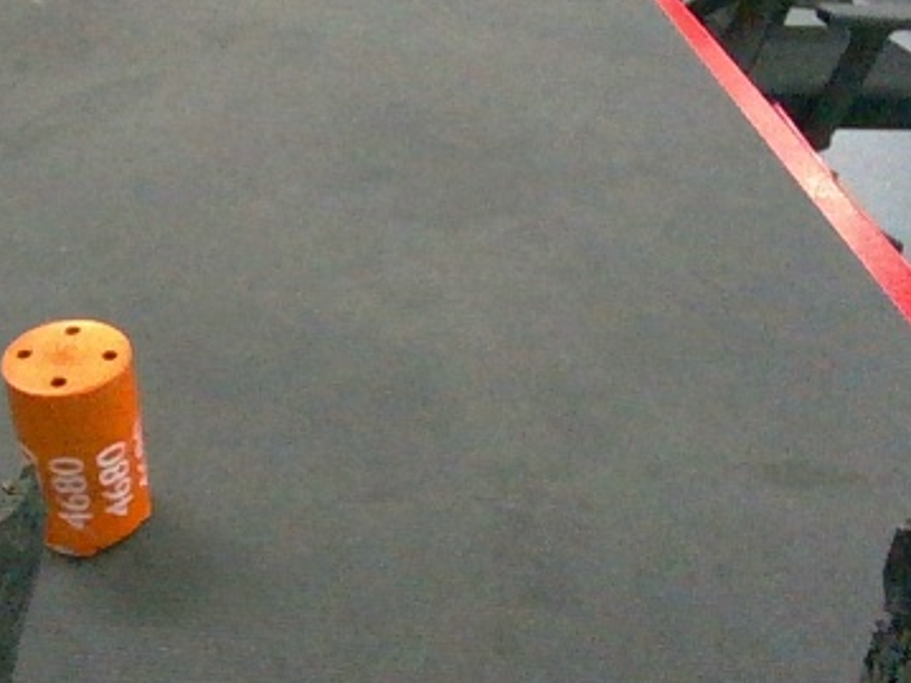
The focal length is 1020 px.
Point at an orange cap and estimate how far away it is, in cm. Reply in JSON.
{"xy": [72, 382], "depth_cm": 34.8}
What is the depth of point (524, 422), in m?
0.463
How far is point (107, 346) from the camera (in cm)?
36.4
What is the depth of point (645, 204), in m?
0.672
